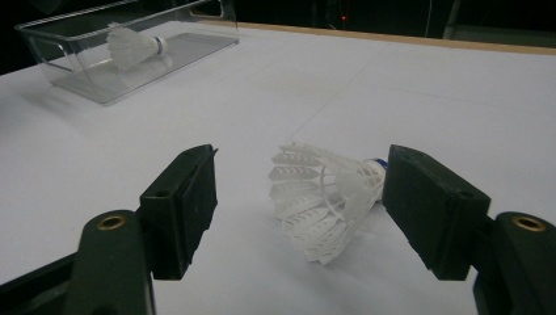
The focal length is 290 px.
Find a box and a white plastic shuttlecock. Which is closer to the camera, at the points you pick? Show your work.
Box: pixel (78, 41), depth ≈ 28.7 cm
White plastic shuttlecock: pixel (323, 222), depth ≈ 17.4 cm
Comparison: 17.4 < 28.7
Closer: white plastic shuttlecock
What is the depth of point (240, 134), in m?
0.260
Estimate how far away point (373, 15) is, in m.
1.406
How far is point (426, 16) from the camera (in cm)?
124.7
